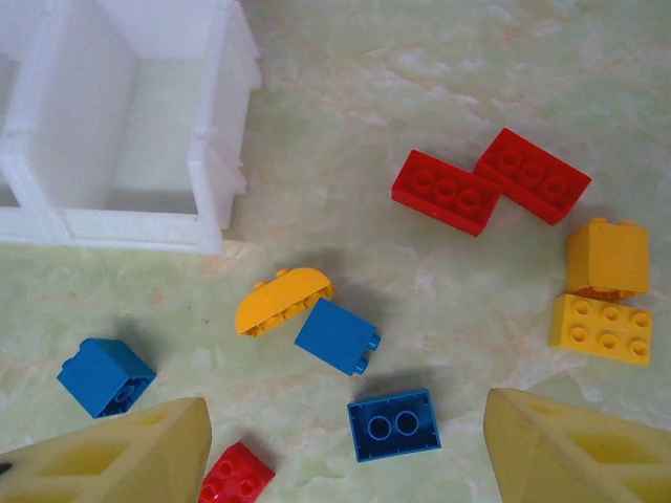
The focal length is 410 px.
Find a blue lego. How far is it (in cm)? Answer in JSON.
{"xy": [393, 424], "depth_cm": 23.5}
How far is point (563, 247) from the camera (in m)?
0.268
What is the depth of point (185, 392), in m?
0.273
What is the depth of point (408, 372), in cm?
25.9
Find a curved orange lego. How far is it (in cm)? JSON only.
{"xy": [281, 299], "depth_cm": 24.8}
